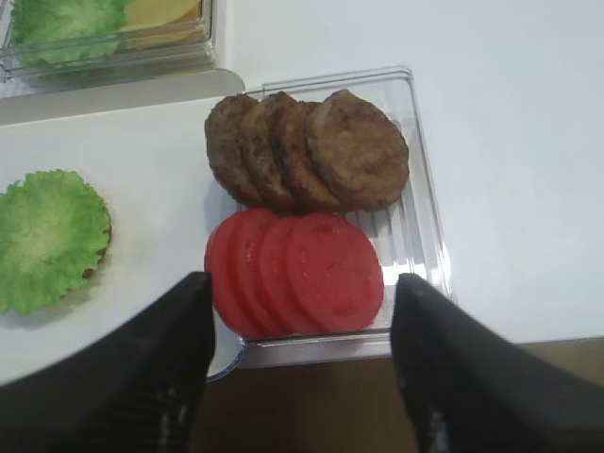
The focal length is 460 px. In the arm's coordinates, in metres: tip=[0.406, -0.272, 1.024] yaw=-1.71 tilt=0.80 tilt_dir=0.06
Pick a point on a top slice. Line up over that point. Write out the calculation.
Top slice: pixel (335, 270)
Where the gripper would land: (364, 369)
Error right in the picture ≈ -0.013 m
Error up in the picture ≈ 0.059 m
Picture right, in the arm's axes = (cos(yaw), sin(yaw)) = (cos(-1.71), sin(-1.71)) = (-0.139, -0.990)
Picture up, in the arm's axes = (-sin(yaw), cos(yaw)) = (0.990, -0.139)
Move = error right × picture right + error up × picture up = -0.013 × (-0.139, -0.990) + 0.059 × (0.990, -0.139) = (0.060, 0.005) m
Target = tip + move = (0.406, -0.272) + (0.060, 0.005) = (0.466, -0.267) m
Distance to move = √(0.060² + 0.005²) = 0.060 m
Lined up to begin with (within 0.02 m)? 0.060 ≥ 0.02, so no
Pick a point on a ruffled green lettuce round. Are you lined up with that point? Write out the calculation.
Ruffled green lettuce round: pixel (47, 238)
Where the gripper would land: (364, 369)
Error right in the picture ≈ -0.232 m
Error up in the picture ≈ 0.093 m
Picture right, in the arm's axes = (cos(yaw), sin(yaw)) = (cos(-1.71), sin(-1.71)) = (-0.139, -0.990)
Picture up, in the arm's axes = (-sin(yaw), cos(yaw)) = (0.990, -0.139)
Move = error right × picture right + error up × picture up = -0.232 × (-0.139, -0.990) + 0.093 × (0.990, -0.139) = (0.124, 0.217) m
Target = tip + move = (0.406, -0.272) + (0.124, 0.217) = (0.530, -0.055) m
Distance to move = √(0.124² + 0.217²) = 0.250 m
Lined up (within 0.02 m)? 0.250 ≥ 0.02, so no
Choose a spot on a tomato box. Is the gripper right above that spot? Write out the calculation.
Tomato box: pixel (424, 226)
Where the gripper would land: (364, 369)
Error right in the picture ≈ 0.050 m
Error up in the picture ≈ 0.099 m
Picture right, in the arm's axes = (cos(yaw), sin(yaw)) = (cos(-1.71), sin(-1.71)) = (-0.139, -0.990)
Picture up, in the arm's axes = (-sin(yaw), cos(yaw)) = (0.990, -0.139)
Move = error right × picture right + error up × picture up = 0.050 × (-0.139, -0.990) + 0.099 × (0.990, -0.139) = (0.091, -0.063) m
Target = tip + move = (0.406, -0.272) + (0.091, -0.063) = (0.497, -0.335) m
Distance to move = √(0.091² + (-0.063)²) = 0.111 m
Lined up (within 0.02 m)? 0.111 ≥ 0.02, so no
